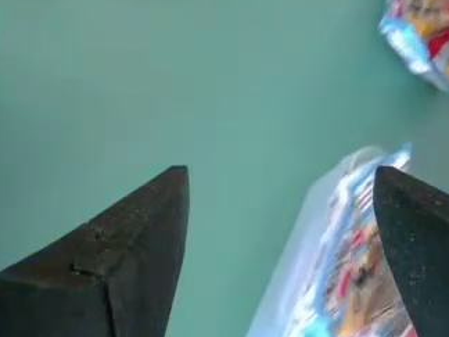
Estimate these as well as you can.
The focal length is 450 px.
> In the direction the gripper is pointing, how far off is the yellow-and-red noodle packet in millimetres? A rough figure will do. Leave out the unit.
364
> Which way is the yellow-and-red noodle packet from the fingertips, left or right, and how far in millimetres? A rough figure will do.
177 right
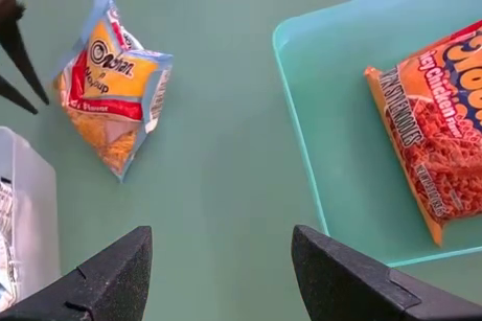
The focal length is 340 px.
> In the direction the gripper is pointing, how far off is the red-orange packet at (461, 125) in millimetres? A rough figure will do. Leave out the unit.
126
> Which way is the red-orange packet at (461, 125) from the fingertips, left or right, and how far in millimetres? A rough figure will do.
162 right
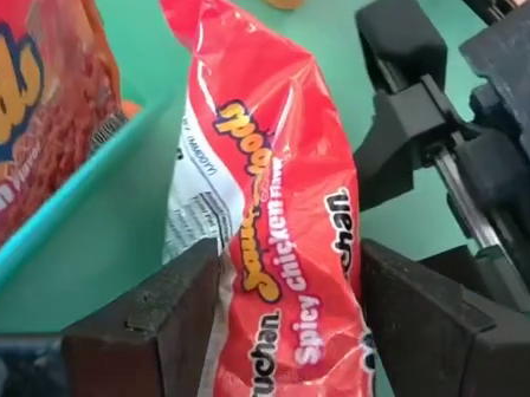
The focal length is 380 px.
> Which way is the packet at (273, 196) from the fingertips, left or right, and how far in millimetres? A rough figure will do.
5 left
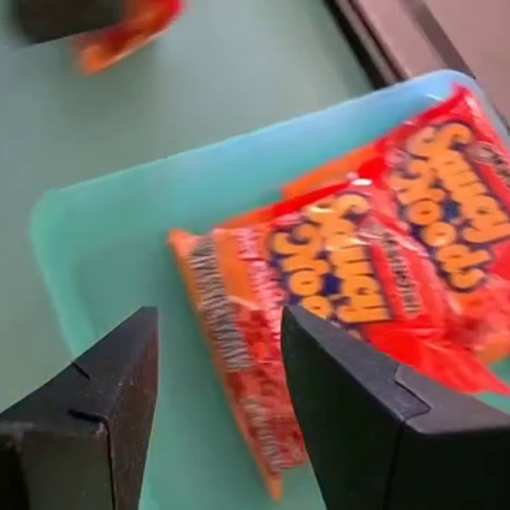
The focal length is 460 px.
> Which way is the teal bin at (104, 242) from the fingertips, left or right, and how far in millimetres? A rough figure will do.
59 left
